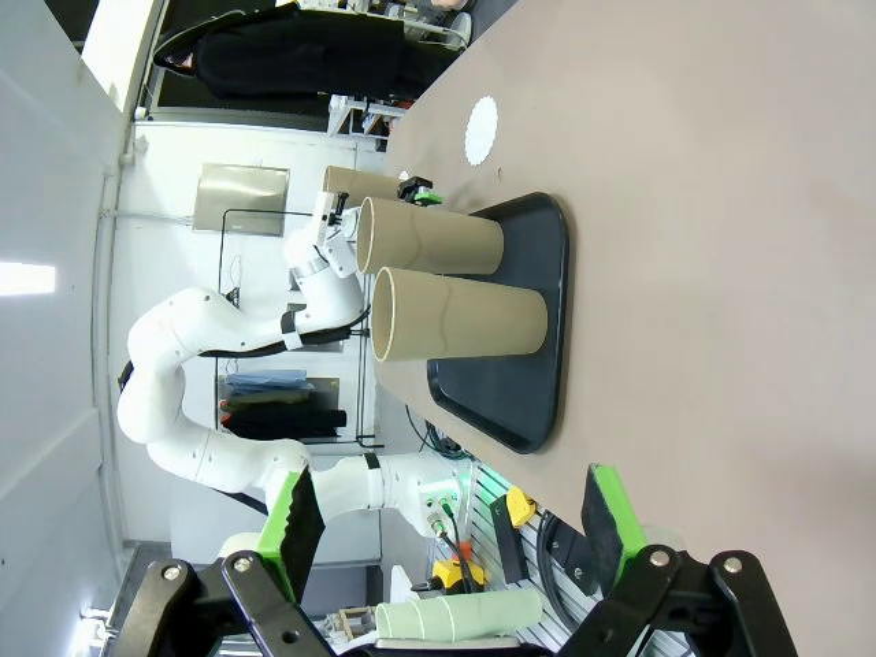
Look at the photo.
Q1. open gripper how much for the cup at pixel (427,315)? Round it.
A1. 7 cm

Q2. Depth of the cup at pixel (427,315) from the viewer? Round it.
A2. 42 cm

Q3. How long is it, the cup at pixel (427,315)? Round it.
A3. 17 cm

